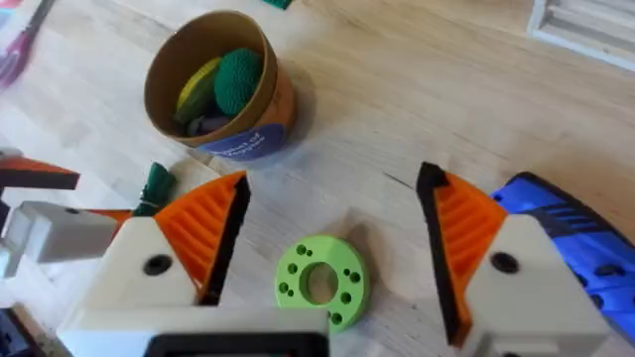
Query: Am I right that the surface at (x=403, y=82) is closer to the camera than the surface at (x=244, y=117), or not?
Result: No.
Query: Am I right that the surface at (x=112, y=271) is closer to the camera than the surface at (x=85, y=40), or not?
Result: Yes.
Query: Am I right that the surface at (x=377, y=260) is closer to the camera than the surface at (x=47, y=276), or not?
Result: Yes.
